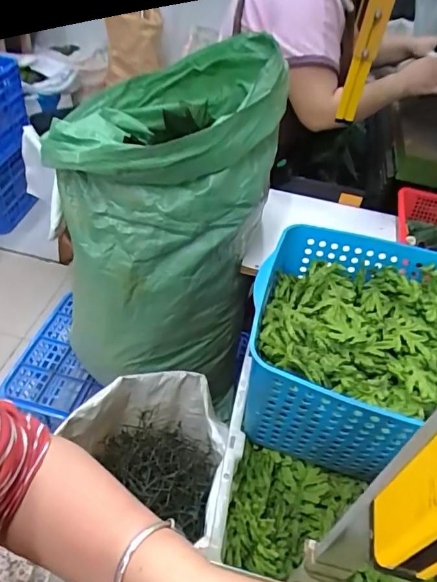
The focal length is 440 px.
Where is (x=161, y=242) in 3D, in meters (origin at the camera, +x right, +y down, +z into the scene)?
(-0.088, -0.075, 0.668)

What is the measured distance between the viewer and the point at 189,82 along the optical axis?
0.79 m

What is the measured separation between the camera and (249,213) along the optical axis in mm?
687

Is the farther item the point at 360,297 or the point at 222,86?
the point at 222,86

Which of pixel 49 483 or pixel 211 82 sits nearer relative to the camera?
pixel 49 483

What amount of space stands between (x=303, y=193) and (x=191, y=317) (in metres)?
0.43

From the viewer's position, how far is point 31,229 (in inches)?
74.28

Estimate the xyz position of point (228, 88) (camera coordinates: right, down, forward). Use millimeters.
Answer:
(18, -361, 780)

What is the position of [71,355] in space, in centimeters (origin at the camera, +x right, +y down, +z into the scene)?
(-38.1, 16.7, 113.6)

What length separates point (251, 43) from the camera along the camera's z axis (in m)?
0.67

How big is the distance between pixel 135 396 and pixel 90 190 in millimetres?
397

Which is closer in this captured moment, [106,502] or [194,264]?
[106,502]

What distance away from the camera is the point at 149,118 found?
2.573 ft

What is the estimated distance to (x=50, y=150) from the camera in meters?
0.61

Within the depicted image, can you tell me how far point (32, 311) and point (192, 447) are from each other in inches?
42.48

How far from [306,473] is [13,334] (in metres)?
1.36

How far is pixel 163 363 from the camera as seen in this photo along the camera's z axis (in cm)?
87.0

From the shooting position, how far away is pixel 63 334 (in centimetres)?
120.2

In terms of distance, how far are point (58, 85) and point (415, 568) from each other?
2268 mm

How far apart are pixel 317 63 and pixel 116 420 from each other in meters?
0.82

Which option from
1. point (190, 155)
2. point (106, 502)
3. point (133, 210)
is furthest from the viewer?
point (133, 210)

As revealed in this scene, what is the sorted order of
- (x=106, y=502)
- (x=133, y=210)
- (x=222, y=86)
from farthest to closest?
1. (x=222, y=86)
2. (x=133, y=210)
3. (x=106, y=502)

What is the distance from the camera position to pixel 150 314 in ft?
2.46
